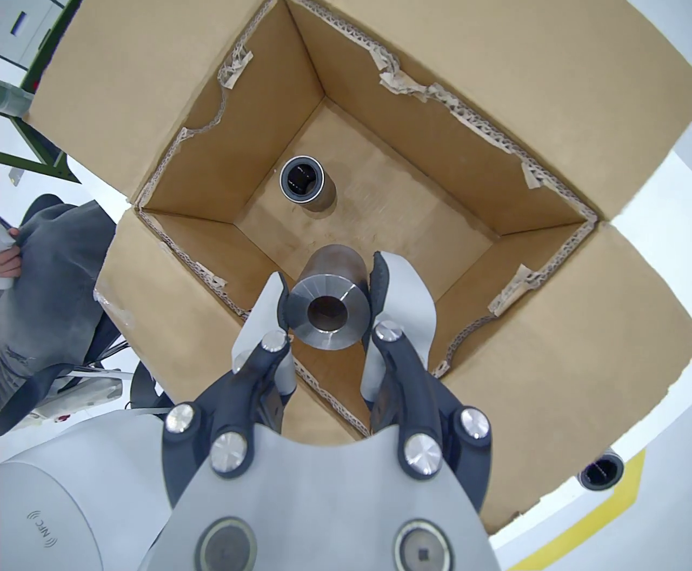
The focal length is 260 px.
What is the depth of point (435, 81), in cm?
17.0
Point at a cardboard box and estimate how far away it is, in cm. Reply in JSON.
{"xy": [481, 141], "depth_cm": 17.6}
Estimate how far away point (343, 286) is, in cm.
10.3
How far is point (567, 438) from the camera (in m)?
0.168
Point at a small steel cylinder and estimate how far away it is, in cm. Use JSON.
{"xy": [299, 171], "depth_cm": 29.0}
